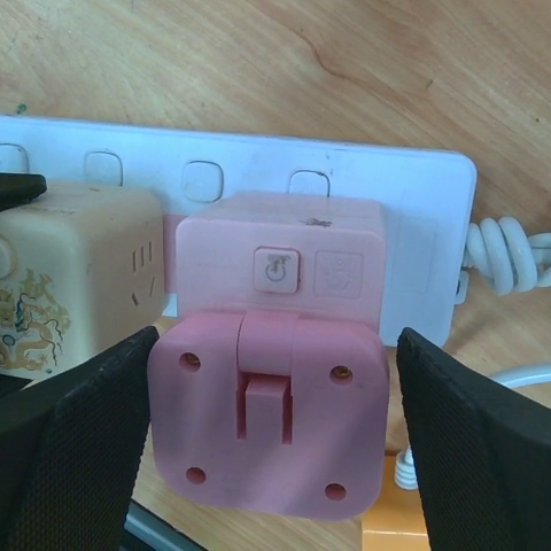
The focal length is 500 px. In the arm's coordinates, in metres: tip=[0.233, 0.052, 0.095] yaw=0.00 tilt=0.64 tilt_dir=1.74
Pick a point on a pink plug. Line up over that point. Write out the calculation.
Pink plug: pixel (268, 366)
Spot straight below the gripper: (278, 337)
Error right in the image: about 0.002 m
Error up in the image: about 0.002 m
Image right, in the arm's axes = (cos(yaw), sin(yaw)) = (cos(0.00), sin(0.00)) = (1.000, 0.000)
Image up, in the arm's axes = (-sin(yaw), cos(yaw)) = (0.000, 1.000)
Move = error right * image right + error up * image up = 0.002 * (1.000, 0.000) + 0.002 * (0.000, 1.000) = (0.002, 0.002) m
New position = tip + move = (0.233, 0.052) + (0.002, 0.002) = (0.235, 0.054) m
Distance to move = sqrt(0.002^2 + 0.002^2) = 0.003 m
Lined up before moving (within 0.02 m)? 0.003 < 0.02, so yes
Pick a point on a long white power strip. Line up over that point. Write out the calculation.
Long white power strip: pixel (189, 165)
Spot straight below the gripper: (278, 337)
Error right in the image: about -0.042 m
Error up in the image: about 0.049 m
Image right, in the arm's axes = (cos(yaw), sin(yaw)) = (cos(0.00), sin(0.00)) = (1.000, 0.000)
Image up, in the arm's axes = (-sin(yaw), cos(yaw)) = (0.000, 1.000)
Move = error right * image right + error up * image up = -0.042 * (1.000, 0.000) + 0.049 * (0.000, 1.000) = (-0.042, 0.049) m
New position = tip + move = (0.233, 0.052) + (-0.042, 0.049) = (0.191, 0.101) m
Distance to move = sqrt((-0.042)^2 + 0.049^2) = 0.065 m
Lined up before moving (within 0.02 m)? 0.065 >= 0.02, so no
